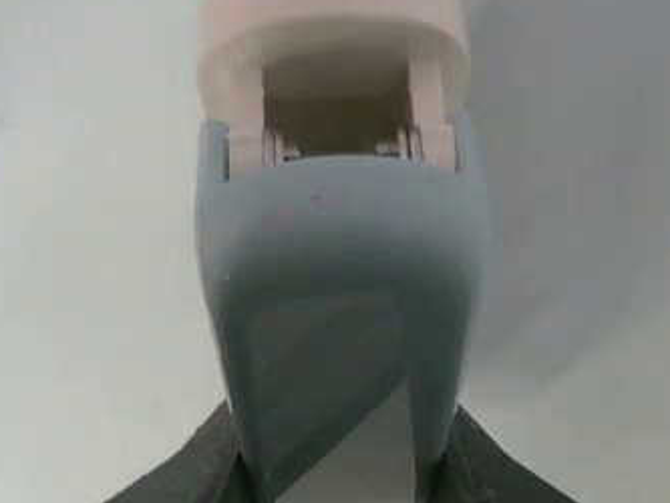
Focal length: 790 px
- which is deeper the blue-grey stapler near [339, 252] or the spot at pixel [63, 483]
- The spot at pixel [63, 483].
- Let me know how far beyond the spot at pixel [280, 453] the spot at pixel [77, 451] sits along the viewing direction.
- 12.6 cm.
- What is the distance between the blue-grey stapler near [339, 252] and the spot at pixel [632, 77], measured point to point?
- 9.9 cm.
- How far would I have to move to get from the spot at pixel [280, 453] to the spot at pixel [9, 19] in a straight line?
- 16.4 cm.
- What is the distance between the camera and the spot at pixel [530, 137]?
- 15.9 cm.
